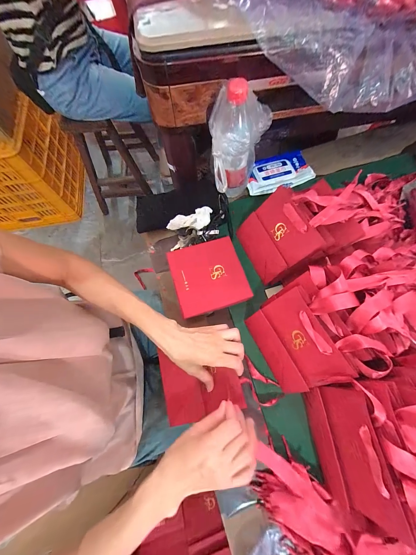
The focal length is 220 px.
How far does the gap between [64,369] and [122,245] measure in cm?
83.2

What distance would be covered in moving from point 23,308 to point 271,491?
0.43 m

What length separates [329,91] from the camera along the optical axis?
1.071 feet

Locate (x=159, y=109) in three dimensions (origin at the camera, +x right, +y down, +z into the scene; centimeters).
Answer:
(-8.6, -29.8, 38.1)

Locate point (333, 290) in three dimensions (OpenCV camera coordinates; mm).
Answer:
(172, 18, 293)

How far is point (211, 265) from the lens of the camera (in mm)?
435

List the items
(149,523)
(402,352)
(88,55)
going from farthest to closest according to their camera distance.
1. (88,55)
2. (402,352)
3. (149,523)

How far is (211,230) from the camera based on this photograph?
0.46m

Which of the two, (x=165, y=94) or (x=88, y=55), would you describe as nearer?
(x=165, y=94)

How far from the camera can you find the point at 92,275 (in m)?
0.37

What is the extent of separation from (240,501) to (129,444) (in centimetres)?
21.1

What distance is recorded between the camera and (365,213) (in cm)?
37.4

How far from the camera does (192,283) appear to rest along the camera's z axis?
42.4cm

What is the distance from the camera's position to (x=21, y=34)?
55.4 cm

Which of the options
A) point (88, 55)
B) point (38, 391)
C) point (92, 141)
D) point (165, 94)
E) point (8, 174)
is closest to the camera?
point (38, 391)

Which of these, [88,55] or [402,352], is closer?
[402,352]

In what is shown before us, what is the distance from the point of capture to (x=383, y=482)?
23.3 cm

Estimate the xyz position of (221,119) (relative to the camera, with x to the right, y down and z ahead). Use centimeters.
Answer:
(2.3, -27.5, 37.4)

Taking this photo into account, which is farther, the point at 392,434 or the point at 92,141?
the point at 92,141

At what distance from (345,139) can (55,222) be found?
4.038ft

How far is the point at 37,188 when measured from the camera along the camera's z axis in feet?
2.94

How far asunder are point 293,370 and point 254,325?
93mm

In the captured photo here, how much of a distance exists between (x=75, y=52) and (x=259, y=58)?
611mm
